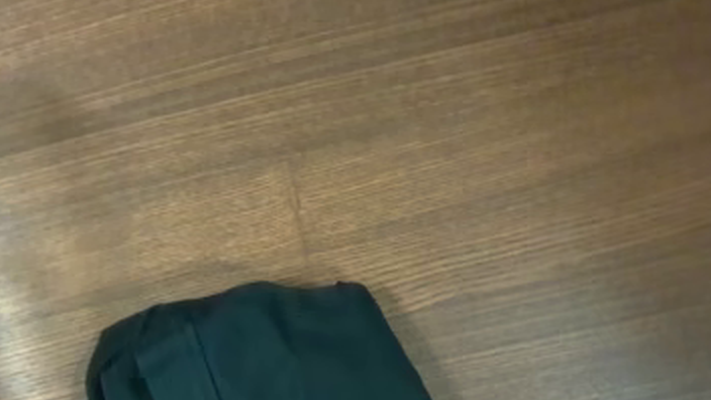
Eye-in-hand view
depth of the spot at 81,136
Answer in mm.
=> approx. 374 mm
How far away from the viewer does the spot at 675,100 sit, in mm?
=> approx. 408 mm
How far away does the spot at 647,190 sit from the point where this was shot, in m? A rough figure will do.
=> approx. 0.39 m
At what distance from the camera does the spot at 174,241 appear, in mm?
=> approx. 364 mm
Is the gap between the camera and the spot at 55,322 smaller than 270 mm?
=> no
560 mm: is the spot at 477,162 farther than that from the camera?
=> no
